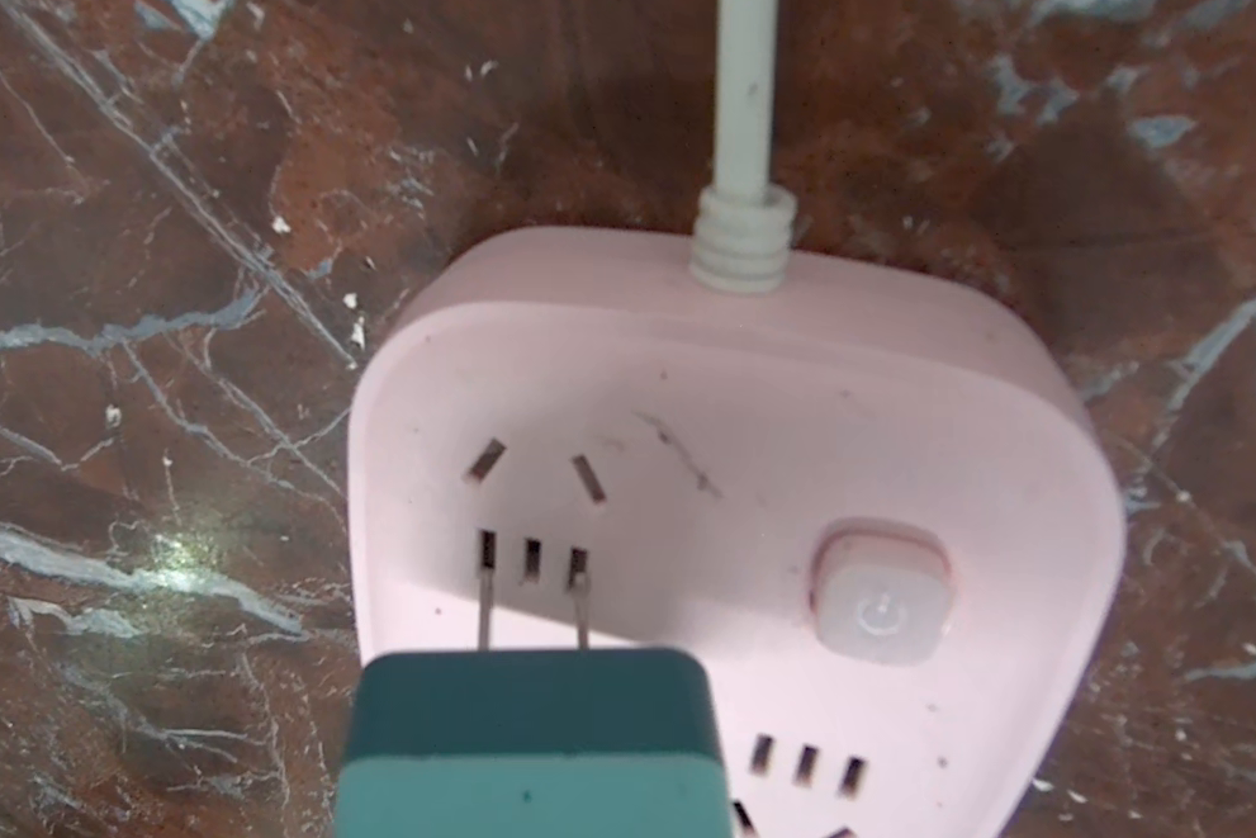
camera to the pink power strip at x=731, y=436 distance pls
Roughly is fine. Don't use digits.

Ten centimetres

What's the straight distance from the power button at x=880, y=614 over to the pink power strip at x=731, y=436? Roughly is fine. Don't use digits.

Three centimetres

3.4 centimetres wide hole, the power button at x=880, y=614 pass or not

Yes

